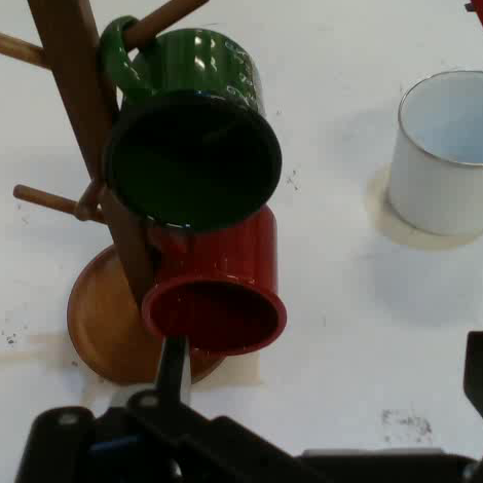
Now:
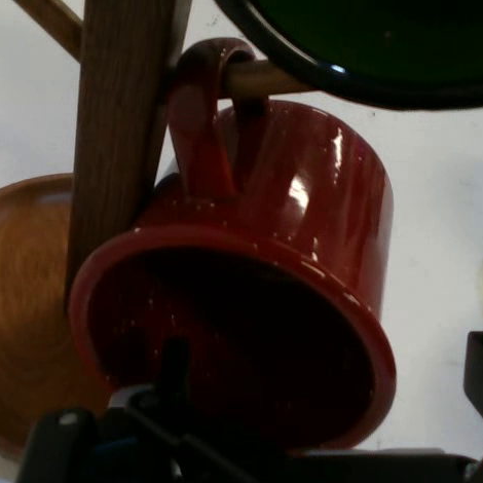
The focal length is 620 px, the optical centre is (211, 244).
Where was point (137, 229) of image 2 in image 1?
[156, 285]
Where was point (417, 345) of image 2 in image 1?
[336, 257]
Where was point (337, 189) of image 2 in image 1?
[232, 227]
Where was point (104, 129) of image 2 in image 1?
[126, 246]
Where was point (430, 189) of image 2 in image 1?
[325, 151]
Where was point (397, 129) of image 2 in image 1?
[295, 116]
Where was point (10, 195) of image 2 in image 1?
[90, 270]
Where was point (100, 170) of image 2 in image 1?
[131, 259]
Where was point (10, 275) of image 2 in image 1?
[109, 310]
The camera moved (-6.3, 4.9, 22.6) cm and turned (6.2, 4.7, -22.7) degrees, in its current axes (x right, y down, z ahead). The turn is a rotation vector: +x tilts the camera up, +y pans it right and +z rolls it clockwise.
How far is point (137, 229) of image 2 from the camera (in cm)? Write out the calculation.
Same point in image 1: (156, 285)
Lens distortion: small
Corrected for the turn = (156, 285) rotated by (-6.2, -4.7, 22.7) degrees = (79, 317)
Parallax in y = 317 − 229 = 88 px
Pixels from centre = 317 − 244 = 73 px
Depth = (focal length × move down − pixels from centre × move ahead) ÷ parallax = (620 × 4.9 − 73 × 22.6) ÷ 88 = (3038 − 1649.8) ÷ 88 = 1388.2 ÷ 88 = 15.8 cm
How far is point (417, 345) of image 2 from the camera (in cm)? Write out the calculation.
Same point in image 1: (336, 257)
Lens distortion: small
Corrected for the turn = (336, 257) rotated by (-6.2, -4.7, 22.7) degrees = (258, 360)
Parallax in x = 258 − 417 = -159 px
Pixels from centre = 258 − 211 = 47 px
Depth = (focal length × move right − pixels from centre × move ahead) ÷ parallax = (620 × (-6.3) − 47 × 22.6) ÷ (-159) = (-3906 − 1062.2) ÷ (-159) = -4968.2 ÷ (-159) = 31.2 cm
